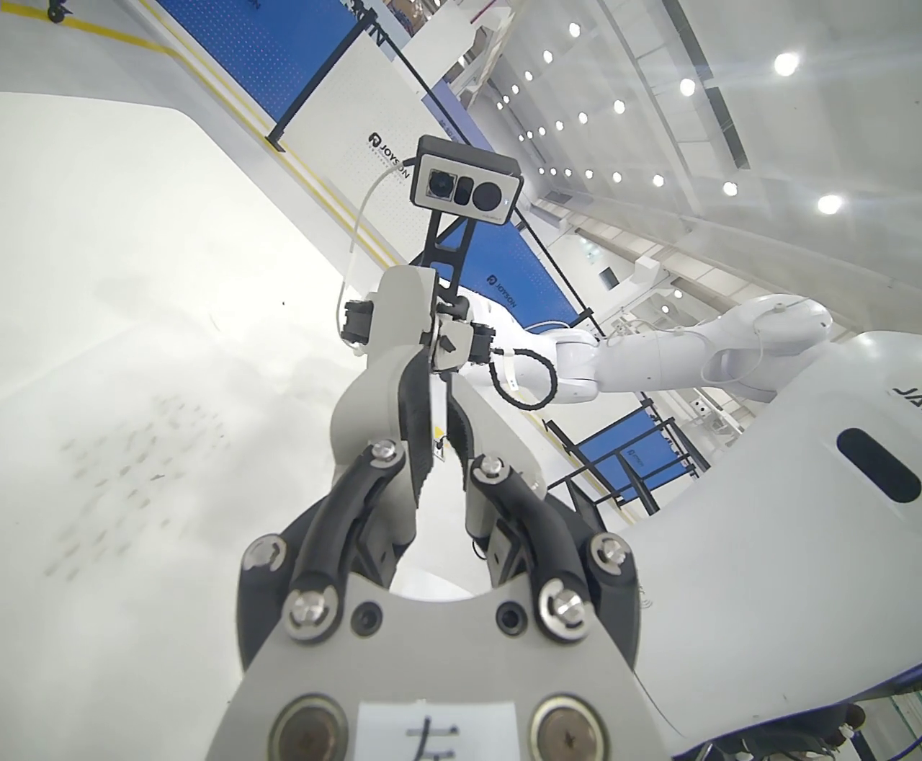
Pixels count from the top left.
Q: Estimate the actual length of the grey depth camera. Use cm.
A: 6.5 cm
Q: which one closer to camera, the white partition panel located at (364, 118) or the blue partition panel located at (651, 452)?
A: The white partition panel
